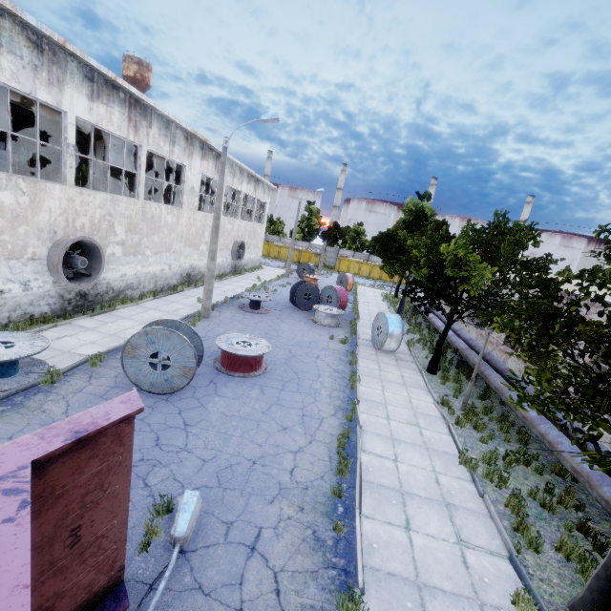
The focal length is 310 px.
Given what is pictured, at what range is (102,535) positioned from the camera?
3.79 m

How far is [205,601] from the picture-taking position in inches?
173

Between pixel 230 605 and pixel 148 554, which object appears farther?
pixel 148 554

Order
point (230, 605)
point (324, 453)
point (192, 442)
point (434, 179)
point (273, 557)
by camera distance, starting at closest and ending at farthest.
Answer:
point (230, 605) < point (273, 557) < point (192, 442) < point (324, 453) < point (434, 179)

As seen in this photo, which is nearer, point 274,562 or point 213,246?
point 274,562

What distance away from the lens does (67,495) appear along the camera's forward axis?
3217mm

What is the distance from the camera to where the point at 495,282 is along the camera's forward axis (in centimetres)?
1264

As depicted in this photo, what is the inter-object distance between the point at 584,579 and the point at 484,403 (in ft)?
21.9

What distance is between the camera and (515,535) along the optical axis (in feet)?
21.5

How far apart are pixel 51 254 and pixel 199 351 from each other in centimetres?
757

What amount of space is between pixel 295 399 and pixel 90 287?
11.1 metres

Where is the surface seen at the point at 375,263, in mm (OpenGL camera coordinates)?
(11779, 7131, -51281)

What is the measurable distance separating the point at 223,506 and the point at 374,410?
235 inches

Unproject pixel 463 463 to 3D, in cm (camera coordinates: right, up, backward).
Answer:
(439, -439, -848)

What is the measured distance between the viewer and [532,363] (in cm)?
431

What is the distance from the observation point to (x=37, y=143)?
10.7 metres

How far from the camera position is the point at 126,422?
367 centimetres

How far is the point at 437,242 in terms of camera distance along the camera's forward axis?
42.1ft

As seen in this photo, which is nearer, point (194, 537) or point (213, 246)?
point (194, 537)

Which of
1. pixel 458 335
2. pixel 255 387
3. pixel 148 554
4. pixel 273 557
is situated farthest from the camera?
pixel 458 335

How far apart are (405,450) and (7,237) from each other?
14460 millimetres

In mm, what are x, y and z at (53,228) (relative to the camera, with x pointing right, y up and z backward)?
(-9708, 2966, -11789)

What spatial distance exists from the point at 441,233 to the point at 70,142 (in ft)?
49.6
